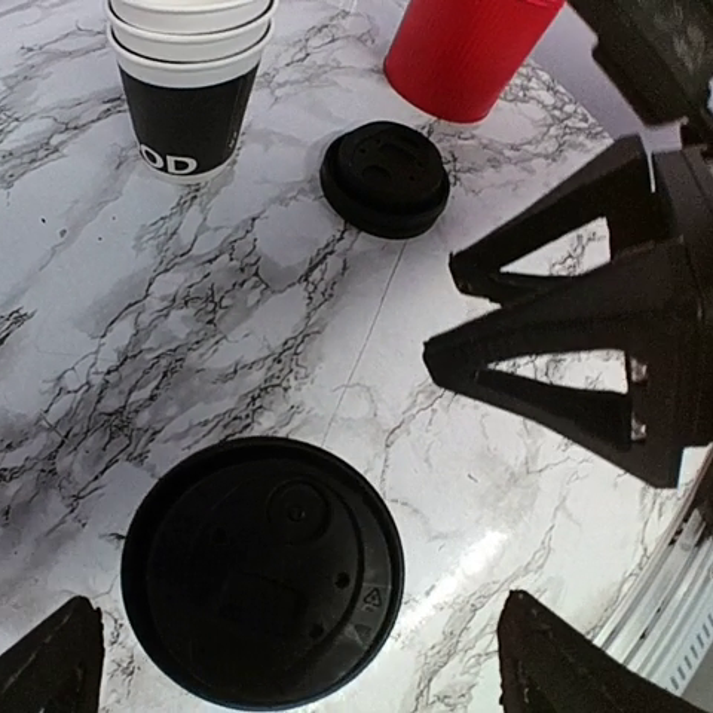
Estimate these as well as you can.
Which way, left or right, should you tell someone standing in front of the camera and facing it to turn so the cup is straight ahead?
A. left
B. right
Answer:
B
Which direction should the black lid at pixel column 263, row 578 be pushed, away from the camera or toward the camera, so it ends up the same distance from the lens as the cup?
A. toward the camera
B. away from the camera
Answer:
B
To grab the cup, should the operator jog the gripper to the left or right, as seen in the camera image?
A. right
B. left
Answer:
B
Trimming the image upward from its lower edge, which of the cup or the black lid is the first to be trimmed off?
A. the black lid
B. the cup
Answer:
A
